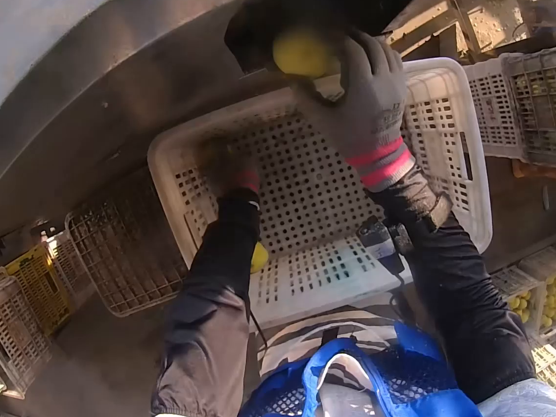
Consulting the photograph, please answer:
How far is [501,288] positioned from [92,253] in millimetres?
1914

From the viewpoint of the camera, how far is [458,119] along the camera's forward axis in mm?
454

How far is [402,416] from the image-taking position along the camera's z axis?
18.9 centimetres

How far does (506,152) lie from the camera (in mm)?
755

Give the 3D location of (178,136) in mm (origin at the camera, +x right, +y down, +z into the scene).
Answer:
(-157, -112, 446)

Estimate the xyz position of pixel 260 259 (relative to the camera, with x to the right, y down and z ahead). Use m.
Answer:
(-0.042, 0.120, 0.714)

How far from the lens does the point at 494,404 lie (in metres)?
0.180

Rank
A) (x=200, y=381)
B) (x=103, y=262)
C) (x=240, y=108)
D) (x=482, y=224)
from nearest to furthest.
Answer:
(x=200, y=381) < (x=240, y=108) < (x=482, y=224) < (x=103, y=262)

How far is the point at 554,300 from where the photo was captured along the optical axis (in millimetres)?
1167

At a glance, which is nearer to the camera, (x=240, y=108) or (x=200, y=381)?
(x=200, y=381)

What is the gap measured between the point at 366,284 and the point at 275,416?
32.5 cm

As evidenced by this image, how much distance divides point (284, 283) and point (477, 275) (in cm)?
39.2

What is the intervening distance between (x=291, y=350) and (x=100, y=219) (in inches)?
25.58

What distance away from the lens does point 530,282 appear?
1142 mm

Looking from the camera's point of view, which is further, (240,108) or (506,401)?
(240,108)

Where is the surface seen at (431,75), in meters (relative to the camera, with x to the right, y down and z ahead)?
(0.278, -0.256, 0.472)

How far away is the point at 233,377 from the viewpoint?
27.2 cm

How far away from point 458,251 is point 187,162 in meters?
0.499

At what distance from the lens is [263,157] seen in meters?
0.702

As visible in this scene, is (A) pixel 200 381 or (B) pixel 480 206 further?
(B) pixel 480 206

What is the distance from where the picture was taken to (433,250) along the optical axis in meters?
0.302

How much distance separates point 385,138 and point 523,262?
6.022 feet

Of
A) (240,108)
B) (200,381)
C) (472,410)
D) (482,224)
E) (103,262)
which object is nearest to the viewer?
(472,410)
